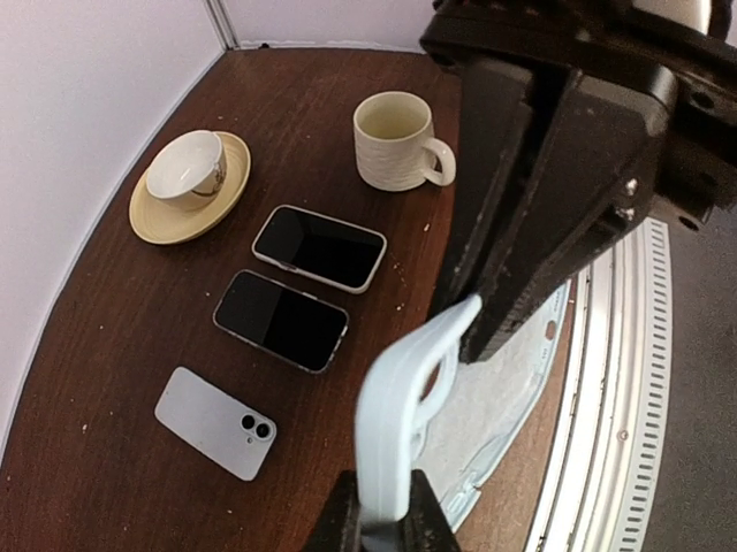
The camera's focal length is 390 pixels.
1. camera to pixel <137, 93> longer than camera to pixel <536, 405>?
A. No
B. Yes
B
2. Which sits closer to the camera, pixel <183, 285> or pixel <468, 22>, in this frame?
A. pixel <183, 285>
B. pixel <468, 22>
B
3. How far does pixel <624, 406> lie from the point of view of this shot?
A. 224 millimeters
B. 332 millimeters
B
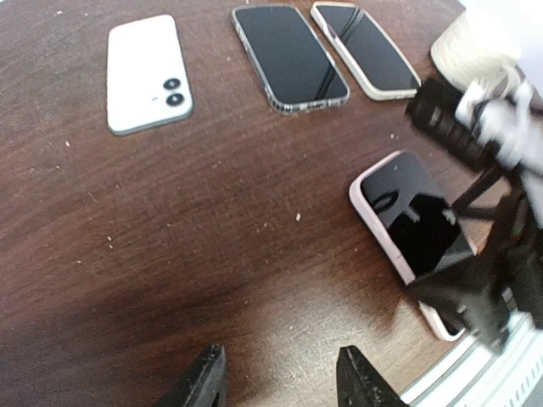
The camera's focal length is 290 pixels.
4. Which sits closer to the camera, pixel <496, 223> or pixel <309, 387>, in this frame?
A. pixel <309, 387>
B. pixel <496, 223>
B
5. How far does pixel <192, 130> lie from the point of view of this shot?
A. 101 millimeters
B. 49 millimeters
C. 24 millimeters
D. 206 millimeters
D
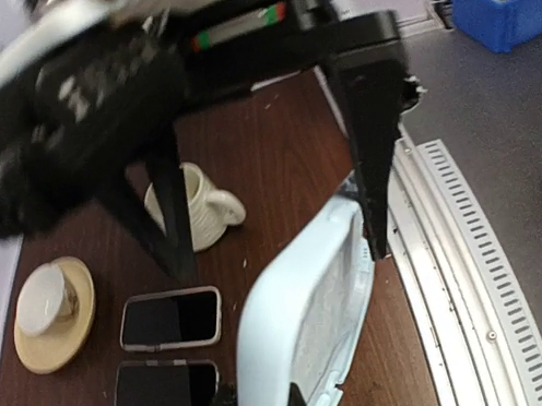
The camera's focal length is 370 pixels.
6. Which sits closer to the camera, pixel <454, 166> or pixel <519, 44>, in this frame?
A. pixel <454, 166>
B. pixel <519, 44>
A
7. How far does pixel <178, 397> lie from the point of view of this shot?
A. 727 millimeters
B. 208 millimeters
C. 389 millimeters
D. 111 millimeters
C
